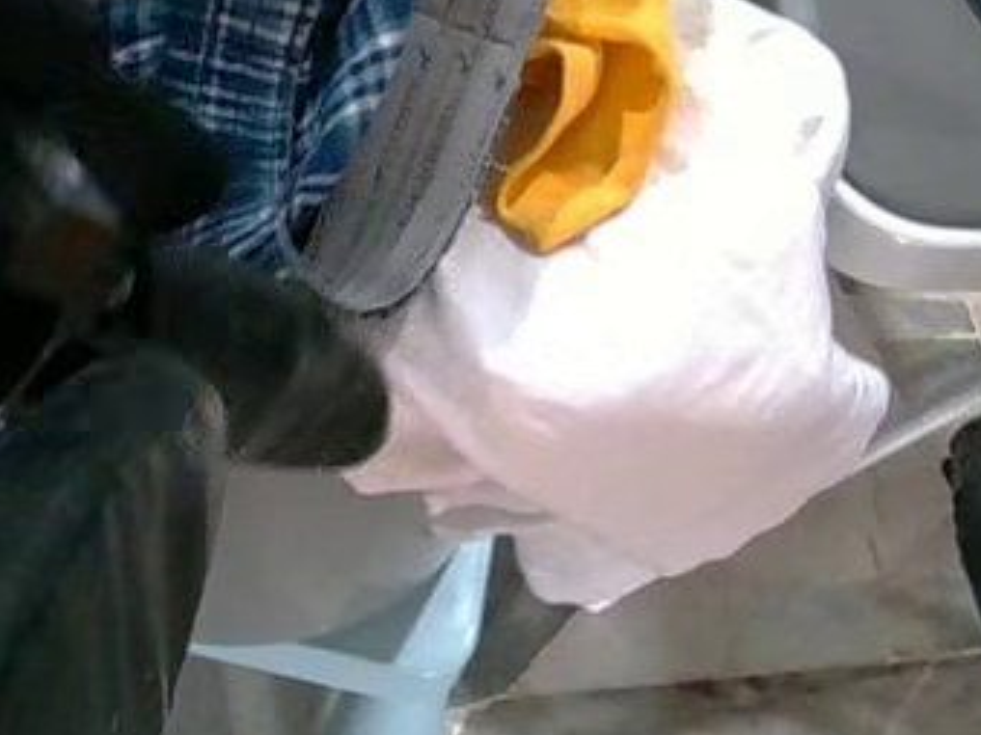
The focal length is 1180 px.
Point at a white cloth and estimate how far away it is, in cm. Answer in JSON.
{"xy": [638, 397], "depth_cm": 27.4}
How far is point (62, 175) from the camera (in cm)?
13.8
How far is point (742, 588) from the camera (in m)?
0.95
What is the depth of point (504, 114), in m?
0.28
